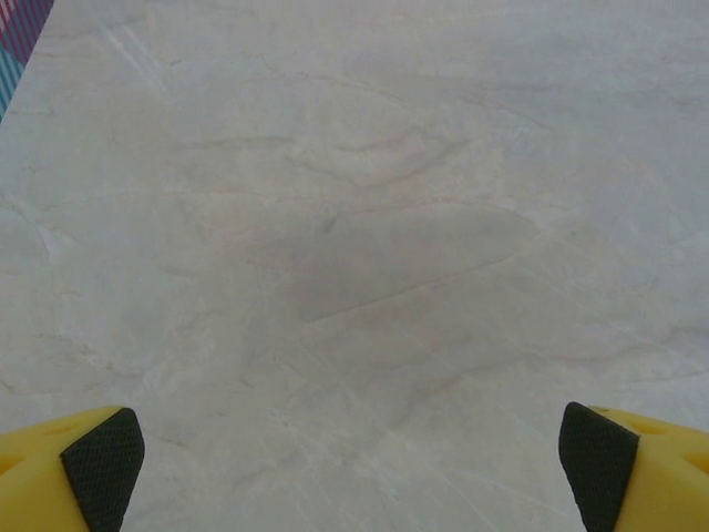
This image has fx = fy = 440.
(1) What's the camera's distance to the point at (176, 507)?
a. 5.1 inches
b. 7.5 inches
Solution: b. 7.5 inches
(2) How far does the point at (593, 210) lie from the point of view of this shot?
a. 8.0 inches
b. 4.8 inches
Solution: a. 8.0 inches
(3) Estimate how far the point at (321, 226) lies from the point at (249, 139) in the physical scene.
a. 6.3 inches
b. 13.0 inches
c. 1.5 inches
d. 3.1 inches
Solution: d. 3.1 inches
